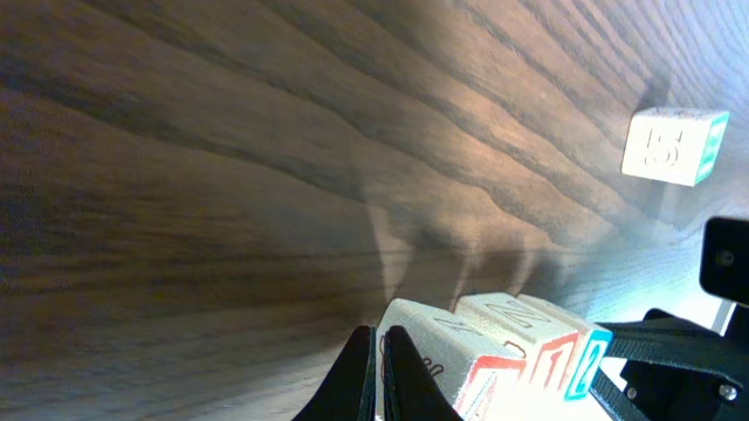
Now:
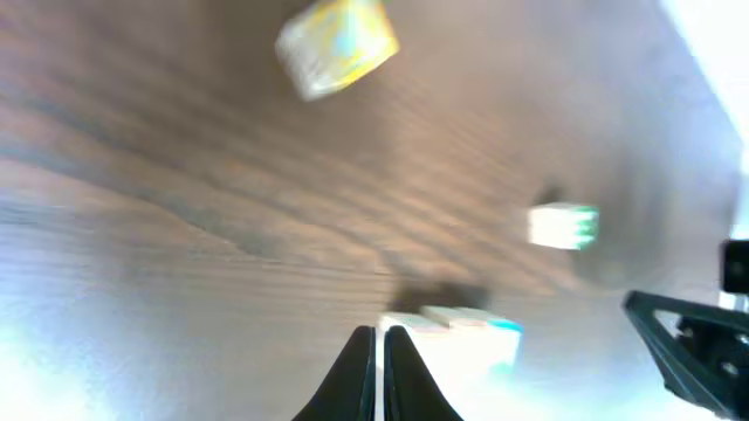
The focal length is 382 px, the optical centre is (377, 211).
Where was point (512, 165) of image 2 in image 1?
[618, 38]
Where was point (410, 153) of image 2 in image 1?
out of view
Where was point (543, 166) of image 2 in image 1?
[655, 46]
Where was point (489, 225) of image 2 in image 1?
[572, 147]
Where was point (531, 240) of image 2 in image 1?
[618, 170]
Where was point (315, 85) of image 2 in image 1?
out of view
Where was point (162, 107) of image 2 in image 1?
out of view
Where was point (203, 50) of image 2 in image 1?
out of view
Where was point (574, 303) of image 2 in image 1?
[641, 254]
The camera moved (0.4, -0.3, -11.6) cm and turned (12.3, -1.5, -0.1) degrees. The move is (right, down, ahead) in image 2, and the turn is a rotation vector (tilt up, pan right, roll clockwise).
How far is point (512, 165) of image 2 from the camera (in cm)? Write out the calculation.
Same point in image 1: (618, 38)
Lens distortion: small
With the camera's turn undone = (618, 38) rotated by (-12.3, 1.5, 0.1) degrees = (615, 128)
Parallax in x = 615 - 512 = 103 px
Pixels from centre = 615 - 377 = 238 px
Depth = (focal length · move right - pixels from centre · move ahead) / parallax = (382 · 0.4 - 238 · (-11.6)) / 103 = (152.8 - (-2760.8)) / 103 = 2913.6 / 103 = 28.3 cm
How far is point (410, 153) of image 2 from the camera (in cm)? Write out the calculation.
Same point in image 1: out of view, so can't triangulate
Estimated depth ≈ 21.5 cm
